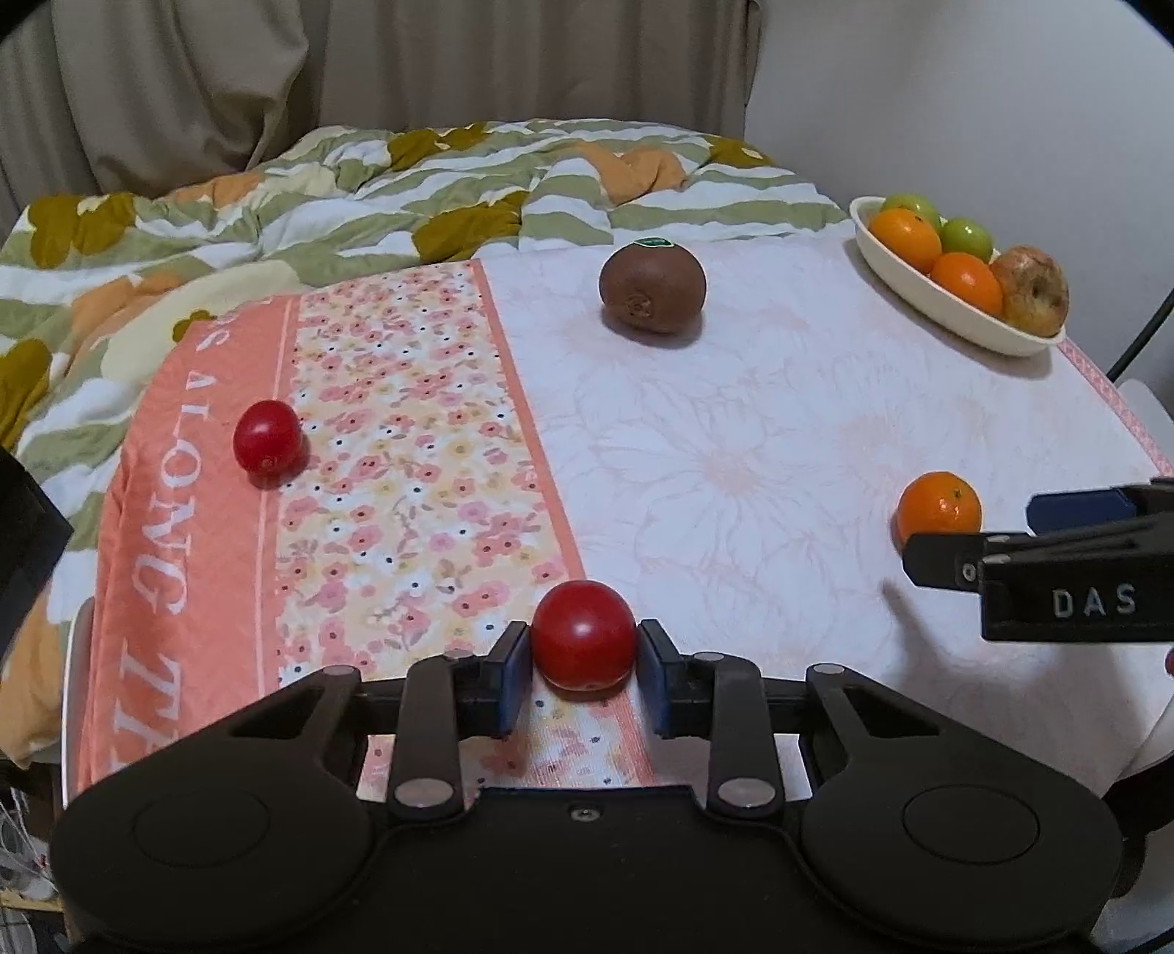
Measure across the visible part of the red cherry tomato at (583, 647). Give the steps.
True size ~ 3.1 cm
Edges: (583, 580), (583, 690)
Size in pixels = 690 - 580 = 110 px
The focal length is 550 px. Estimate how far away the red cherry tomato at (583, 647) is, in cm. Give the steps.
Distance = focal length * true size / size in pixels = 550 * 3.1 / 110 = 15.5 cm
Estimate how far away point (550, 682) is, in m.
0.152
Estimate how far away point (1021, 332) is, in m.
0.262
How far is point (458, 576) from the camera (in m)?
0.182
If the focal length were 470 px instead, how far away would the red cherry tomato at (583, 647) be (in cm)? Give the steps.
Distance = focal length * true size / size in pixels = 470 * 3.1 / 110 = 13.2 cm
